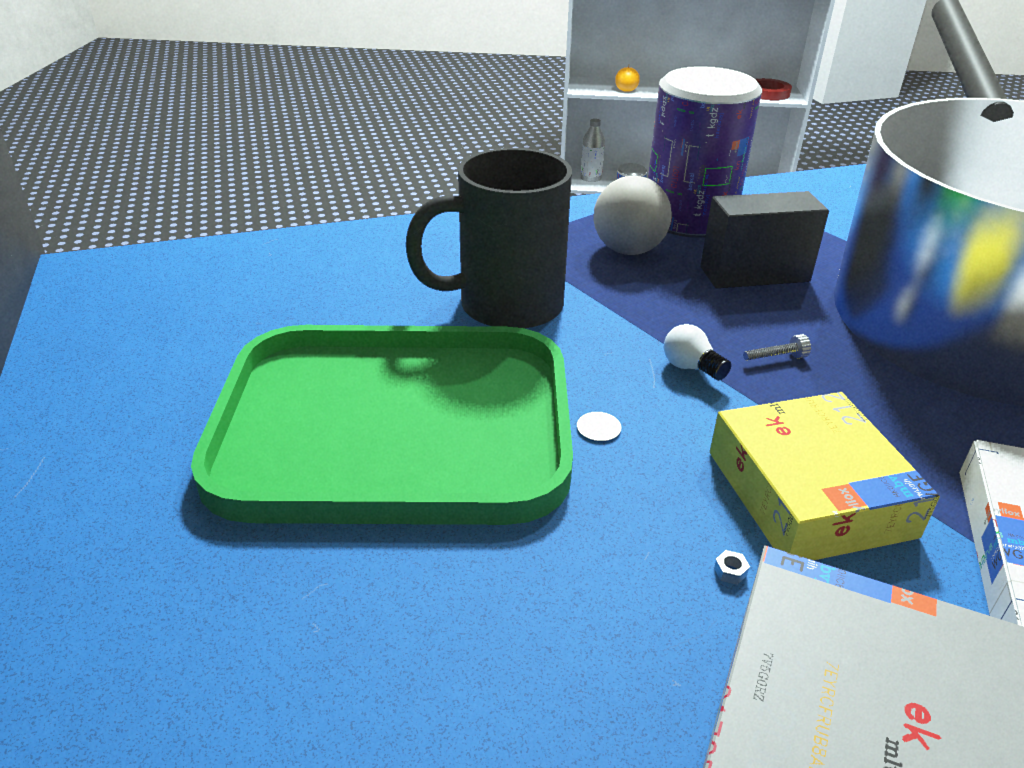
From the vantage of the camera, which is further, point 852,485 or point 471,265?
point 471,265

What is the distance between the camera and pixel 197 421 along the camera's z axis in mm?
461

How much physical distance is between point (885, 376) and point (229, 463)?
382 millimetres

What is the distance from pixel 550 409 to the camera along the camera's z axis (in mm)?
470

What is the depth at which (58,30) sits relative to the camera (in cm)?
331.5

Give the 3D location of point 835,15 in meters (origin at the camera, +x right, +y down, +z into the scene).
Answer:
(1.118, -1.273, 2.879)

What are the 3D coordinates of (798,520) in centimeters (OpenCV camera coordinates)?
(12.6, 6.0, 36.7)

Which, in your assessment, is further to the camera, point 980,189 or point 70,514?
point 980,189

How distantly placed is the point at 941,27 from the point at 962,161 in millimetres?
146

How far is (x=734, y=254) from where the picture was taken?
57.0 cm

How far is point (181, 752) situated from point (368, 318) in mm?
301

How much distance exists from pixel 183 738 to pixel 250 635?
0.158ft

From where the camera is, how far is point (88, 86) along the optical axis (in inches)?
120.65

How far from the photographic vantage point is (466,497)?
39.6 cm

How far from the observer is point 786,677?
10.69 inches

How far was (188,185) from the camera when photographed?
237.9 centimetres

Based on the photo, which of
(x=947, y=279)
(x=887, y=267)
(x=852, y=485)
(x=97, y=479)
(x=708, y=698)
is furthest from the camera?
(x=887, y=267)
